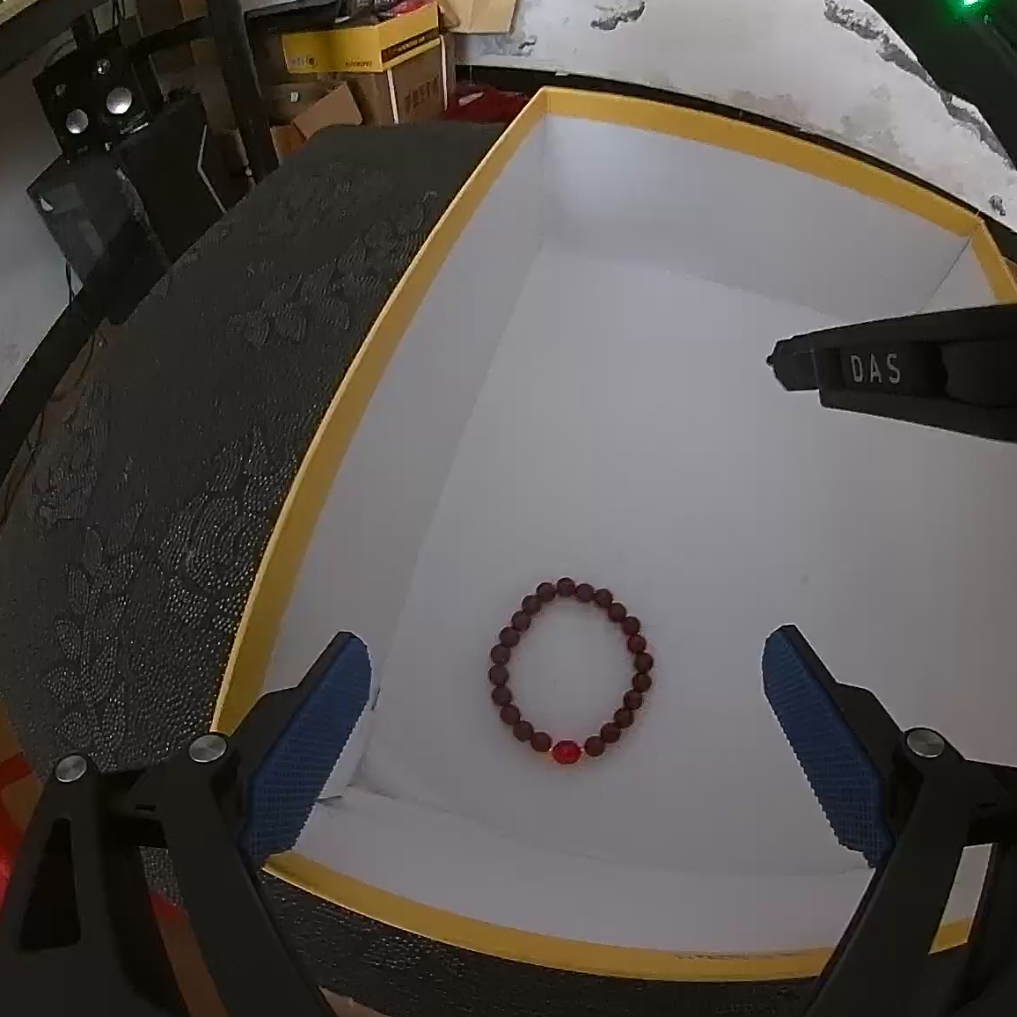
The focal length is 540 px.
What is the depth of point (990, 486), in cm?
18.7
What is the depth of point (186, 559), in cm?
20.9
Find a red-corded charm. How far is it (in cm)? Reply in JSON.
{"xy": [566, 753], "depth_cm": 18.2}
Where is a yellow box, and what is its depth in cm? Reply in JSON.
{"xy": [380, 46], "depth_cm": 77.6}
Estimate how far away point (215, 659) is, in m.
0.190
